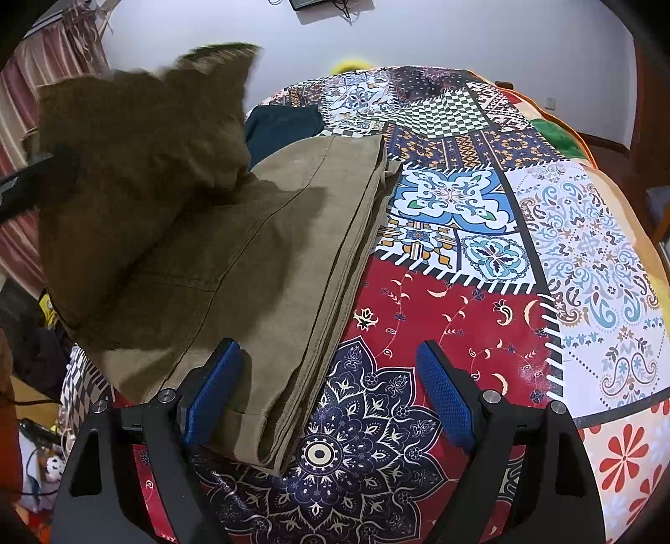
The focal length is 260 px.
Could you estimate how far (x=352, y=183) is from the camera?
0.650 feet

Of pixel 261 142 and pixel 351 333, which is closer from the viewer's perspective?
pixel 351 333

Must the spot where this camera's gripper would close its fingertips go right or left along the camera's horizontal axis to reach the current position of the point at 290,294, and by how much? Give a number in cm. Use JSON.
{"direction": "left", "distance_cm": 2.0}

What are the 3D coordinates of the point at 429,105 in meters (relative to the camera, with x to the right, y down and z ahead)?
(0.225, -0.383, 0.451)

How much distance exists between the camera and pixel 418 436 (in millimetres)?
102

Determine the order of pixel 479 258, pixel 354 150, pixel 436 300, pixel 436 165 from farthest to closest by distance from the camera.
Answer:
pixel 436 165, pixel 354 150, pixel 479 258, pixel 436 300

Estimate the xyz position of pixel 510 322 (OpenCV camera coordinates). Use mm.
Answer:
(115, 29, 133)

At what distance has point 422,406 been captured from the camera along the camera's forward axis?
0.111 metres

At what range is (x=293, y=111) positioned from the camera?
529 mm

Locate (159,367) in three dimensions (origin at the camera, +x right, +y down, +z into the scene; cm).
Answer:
(-8.5, 4.5, 10.5)

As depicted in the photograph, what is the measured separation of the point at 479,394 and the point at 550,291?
12.2 centimetres

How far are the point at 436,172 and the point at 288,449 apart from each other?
328 millimetres

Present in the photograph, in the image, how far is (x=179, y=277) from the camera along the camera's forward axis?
0.139 metres

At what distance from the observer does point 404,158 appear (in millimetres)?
310

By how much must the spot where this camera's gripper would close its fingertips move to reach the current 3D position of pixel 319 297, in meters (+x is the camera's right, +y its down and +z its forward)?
(-0.005, -0.026, 0.005)

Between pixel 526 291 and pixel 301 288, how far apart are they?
153 millimetres

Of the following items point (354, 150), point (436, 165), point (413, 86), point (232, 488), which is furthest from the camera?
point (413, 86)

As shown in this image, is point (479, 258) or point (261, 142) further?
point (261, 142)

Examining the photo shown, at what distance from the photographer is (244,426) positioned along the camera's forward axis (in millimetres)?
91

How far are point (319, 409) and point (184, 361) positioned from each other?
0.070m

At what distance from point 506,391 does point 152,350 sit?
193 mm

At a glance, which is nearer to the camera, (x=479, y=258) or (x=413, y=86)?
(x=479, y=258)

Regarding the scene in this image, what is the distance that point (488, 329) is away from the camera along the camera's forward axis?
13.6 cm

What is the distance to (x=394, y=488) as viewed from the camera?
8.4 cm

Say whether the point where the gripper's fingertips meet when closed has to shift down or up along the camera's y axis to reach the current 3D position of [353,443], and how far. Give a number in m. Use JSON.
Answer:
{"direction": "down", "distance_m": 0.039}

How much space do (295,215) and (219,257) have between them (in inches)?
2.30

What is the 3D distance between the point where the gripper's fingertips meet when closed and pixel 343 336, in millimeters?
10
